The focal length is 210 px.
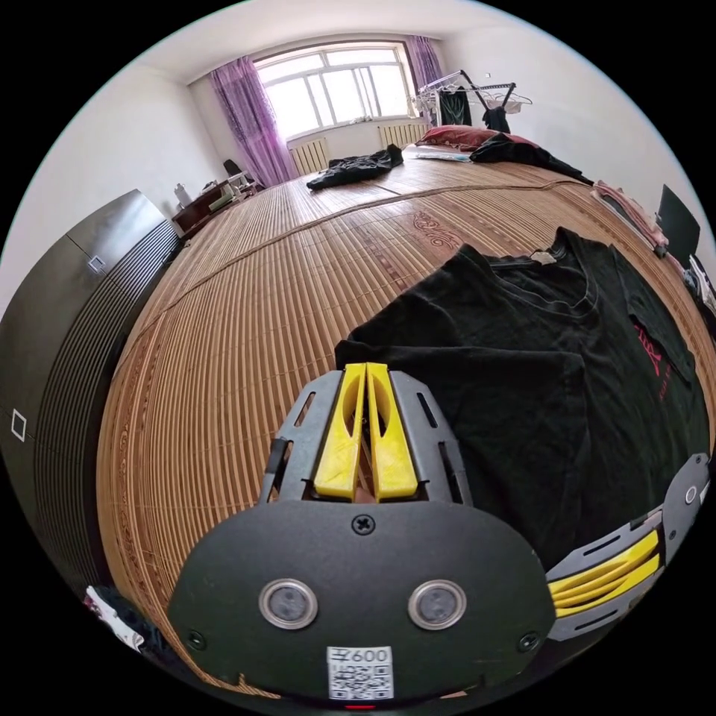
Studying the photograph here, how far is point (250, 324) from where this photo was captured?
0.336 m

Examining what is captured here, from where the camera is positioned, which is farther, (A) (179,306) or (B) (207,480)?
(A) (179,306)

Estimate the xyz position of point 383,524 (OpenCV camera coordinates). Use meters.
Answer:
(0.006, 0.042, 0.046)

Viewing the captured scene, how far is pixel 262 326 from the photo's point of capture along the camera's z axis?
32.6 cm

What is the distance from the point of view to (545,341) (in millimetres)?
208

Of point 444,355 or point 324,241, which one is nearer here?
point 444,355

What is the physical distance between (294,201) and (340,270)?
69.7 centimetres

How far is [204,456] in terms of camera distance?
233mm

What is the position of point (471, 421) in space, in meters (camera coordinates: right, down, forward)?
(0.110, 0.055, 0.190)

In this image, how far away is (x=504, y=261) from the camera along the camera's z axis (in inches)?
11.23

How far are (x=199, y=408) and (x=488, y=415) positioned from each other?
39.9 centimetres

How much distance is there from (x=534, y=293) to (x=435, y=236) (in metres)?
0.218

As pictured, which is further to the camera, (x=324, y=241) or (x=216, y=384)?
(x=324, y=241)

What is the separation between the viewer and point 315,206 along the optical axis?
0.592 m

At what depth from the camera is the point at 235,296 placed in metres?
0.395

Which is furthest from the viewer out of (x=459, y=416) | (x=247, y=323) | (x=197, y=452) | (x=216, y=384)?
(x=247, y=323)

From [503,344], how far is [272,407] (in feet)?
0.978

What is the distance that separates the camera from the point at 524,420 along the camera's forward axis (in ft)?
0.572

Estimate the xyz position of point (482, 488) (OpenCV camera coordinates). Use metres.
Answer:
(0.112, 0.113, 0.156)

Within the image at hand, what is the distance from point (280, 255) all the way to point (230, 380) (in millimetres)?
317

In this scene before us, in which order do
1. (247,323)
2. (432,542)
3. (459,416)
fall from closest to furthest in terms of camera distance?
(432,542) → (459,416) → (247,323)

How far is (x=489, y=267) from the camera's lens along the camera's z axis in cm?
26.7

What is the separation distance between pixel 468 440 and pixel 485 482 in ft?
0.150
